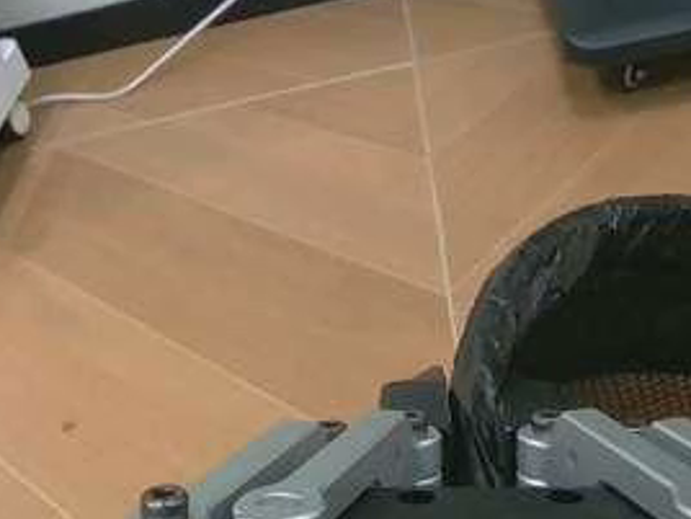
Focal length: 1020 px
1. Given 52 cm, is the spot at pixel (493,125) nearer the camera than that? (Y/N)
N.
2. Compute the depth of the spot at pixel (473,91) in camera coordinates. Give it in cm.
I'd say 98.0 cm.
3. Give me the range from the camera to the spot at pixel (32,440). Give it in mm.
Roughly 736 mm.
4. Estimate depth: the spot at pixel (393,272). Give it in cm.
The spot at pixel (393,272) sits about 78.5 cm away.
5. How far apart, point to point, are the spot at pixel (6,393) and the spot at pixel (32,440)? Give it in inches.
Somewhere around 2.6 in.
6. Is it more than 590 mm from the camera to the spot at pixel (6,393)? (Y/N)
Y.
